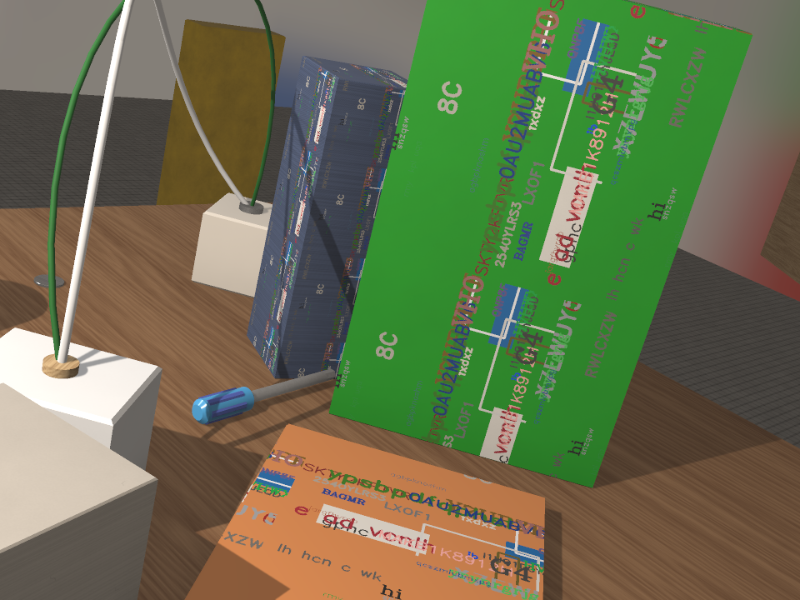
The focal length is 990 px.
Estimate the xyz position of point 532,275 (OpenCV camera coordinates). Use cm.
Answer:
(8.4, -1.6, 63.2)

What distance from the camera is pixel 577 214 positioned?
61.5 centimetres

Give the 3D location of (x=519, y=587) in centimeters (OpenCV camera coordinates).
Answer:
(6.3, 15.1, 52.2)

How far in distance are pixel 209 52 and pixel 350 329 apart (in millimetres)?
2325

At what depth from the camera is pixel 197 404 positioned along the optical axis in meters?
0.62

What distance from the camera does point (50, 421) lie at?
424 mm

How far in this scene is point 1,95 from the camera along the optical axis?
195.51 inches

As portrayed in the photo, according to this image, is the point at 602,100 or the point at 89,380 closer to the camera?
the point at 89,380

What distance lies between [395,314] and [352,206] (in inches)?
3.31

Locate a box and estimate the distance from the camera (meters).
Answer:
(323,214), 0.674 meters

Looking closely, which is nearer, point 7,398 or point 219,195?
point 7,398

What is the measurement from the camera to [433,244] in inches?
24.97

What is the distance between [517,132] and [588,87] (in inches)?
1.94

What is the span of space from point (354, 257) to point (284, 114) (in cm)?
561.2

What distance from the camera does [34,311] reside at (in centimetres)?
72.4

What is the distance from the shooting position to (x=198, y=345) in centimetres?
73.5

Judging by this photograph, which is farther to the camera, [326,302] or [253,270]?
[253,270]

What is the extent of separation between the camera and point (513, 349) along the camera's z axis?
2.131 ft
